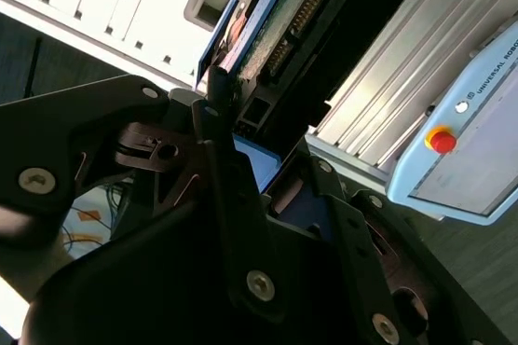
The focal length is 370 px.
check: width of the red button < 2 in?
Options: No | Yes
Yes
